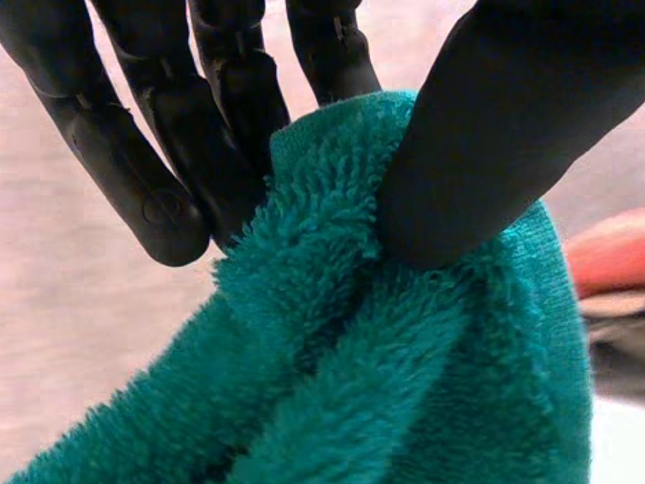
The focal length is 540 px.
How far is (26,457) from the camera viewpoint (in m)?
0.523

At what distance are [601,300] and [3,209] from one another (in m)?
0.616

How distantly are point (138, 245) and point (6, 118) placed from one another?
0.617 ft

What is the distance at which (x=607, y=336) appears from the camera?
0.523 metres

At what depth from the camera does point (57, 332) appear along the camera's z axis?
55.7cm

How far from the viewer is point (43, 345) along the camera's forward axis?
1.795 feet

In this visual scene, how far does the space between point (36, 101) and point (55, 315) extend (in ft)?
0.760

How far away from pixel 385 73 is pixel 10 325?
25.47 inches

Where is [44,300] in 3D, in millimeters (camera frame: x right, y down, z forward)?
(-292, 61, 554)

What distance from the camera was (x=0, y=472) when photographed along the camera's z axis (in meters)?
0.508

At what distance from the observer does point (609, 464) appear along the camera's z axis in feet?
1.420

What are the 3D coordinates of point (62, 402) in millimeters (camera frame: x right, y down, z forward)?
(-274, 169, 550)

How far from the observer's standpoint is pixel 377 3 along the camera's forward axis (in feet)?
2.882

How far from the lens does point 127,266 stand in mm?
610

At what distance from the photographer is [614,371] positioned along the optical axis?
1.726 ft

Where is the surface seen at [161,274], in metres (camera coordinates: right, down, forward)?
(-0.191, 0.038, 0.633)

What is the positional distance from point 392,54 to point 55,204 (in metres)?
0.574

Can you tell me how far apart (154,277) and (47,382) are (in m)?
0.161
